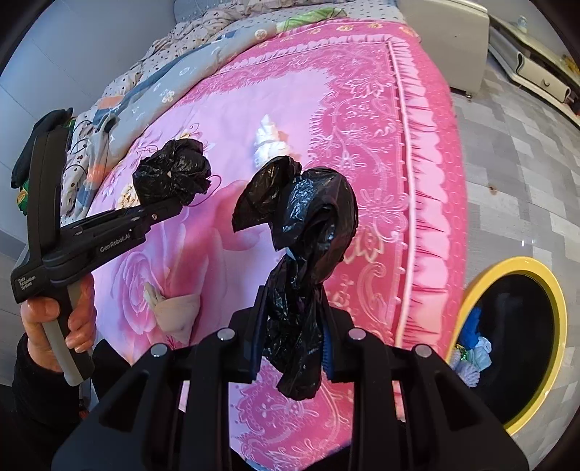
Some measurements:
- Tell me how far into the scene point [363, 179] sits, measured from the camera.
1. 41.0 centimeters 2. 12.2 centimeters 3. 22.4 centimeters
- 3
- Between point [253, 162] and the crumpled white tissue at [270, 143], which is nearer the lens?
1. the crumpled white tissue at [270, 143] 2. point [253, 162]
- 1
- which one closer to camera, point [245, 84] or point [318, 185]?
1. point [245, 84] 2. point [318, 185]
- 2
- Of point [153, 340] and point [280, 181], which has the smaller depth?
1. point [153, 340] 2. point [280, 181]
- 2
